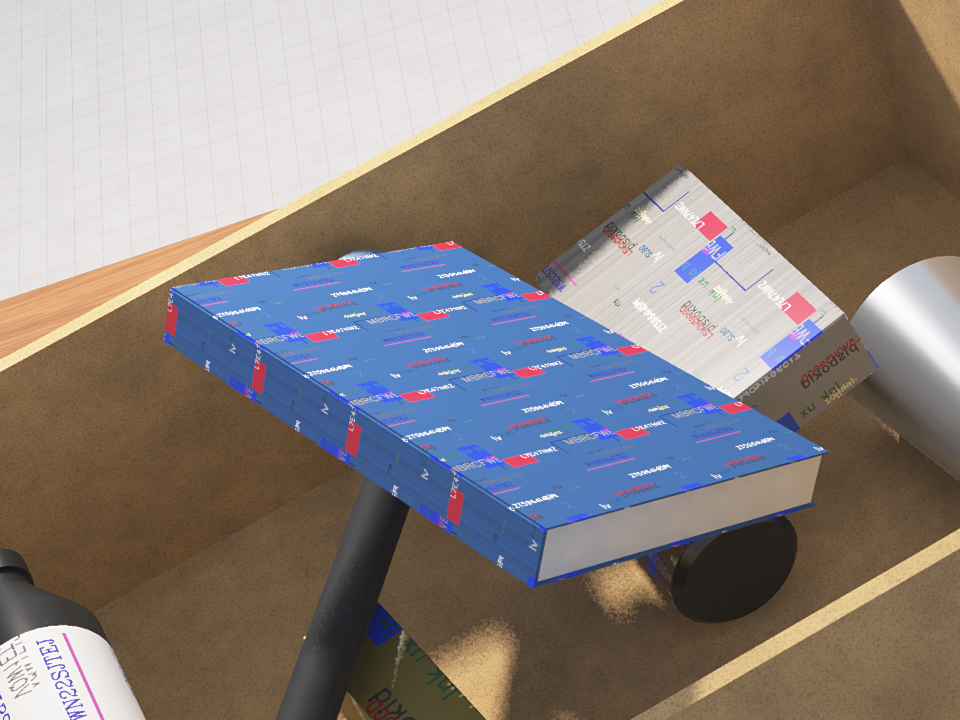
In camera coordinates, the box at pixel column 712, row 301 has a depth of 1.18 metres.
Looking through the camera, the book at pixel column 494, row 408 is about 1.06 metres away.
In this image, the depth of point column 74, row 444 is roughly 1.27 metres.
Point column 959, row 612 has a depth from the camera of 0.99 metres.
